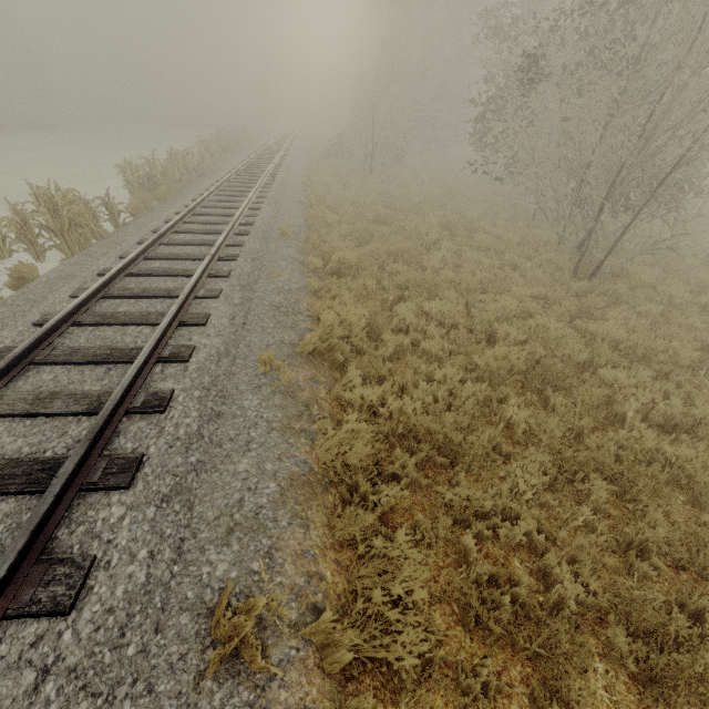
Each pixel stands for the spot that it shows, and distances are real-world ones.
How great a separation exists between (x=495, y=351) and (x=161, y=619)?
19.2 feet

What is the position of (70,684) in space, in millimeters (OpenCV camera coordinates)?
(-1742, 2021, 2174)

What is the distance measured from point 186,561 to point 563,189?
11.3 metres

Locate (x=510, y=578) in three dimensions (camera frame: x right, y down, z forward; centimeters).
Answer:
(153, 220, 348)

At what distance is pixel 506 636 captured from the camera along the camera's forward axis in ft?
9.91

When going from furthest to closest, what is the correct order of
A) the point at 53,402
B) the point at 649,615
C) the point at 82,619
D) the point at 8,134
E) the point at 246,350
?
the point at 8,134
the point at 246,350
the point at 53,402
the point at 649,615
the point at 82,619

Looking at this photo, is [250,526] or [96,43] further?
[96,43]

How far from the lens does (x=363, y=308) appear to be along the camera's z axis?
697cm

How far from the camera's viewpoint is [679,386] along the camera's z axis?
6.12 metres

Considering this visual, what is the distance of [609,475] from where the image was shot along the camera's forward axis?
13.9ft

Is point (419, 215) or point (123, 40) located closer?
point (419, 215)

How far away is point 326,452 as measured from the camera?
411cm

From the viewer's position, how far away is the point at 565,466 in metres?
4.27

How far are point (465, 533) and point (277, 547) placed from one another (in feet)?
6.68

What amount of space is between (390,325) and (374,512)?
12.8ft

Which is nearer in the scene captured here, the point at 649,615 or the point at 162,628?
the point at 162,628

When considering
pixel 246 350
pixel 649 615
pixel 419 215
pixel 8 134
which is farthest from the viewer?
pixel 8 134

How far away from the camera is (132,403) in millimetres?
4078

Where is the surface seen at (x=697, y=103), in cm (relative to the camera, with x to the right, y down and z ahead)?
(677, -496, 700)

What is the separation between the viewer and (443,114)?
31625 mm
